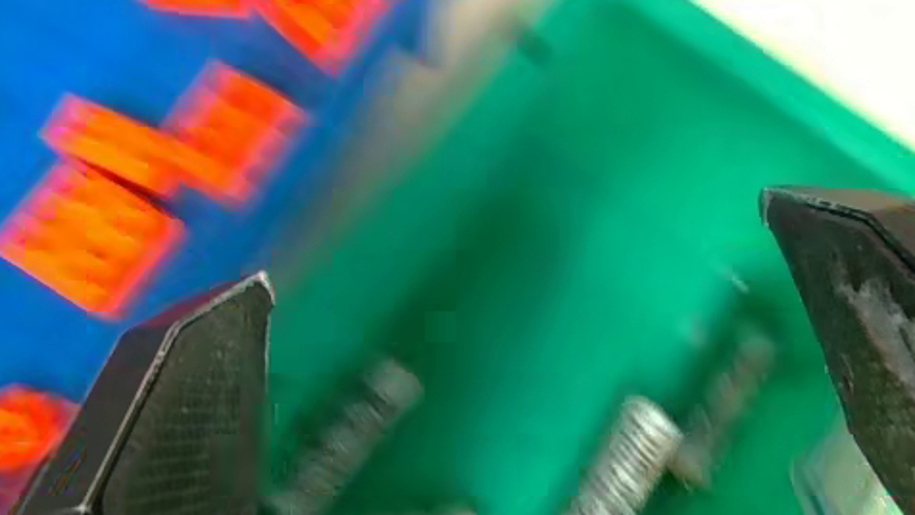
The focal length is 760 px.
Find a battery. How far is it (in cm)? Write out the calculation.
Position in the image: (633, 460)
Edges: (584, 476), (641, 508)
Apparent span = √((641 - 584)² + (508 - 476)²) = 65 px
True span ≈ 1.7 cm
Depth = focal length · true span / apparent span = 760 · 1.7 / 65 = 19.9 cm
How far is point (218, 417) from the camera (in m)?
0.083
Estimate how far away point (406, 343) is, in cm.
20.6
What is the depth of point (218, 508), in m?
0.079
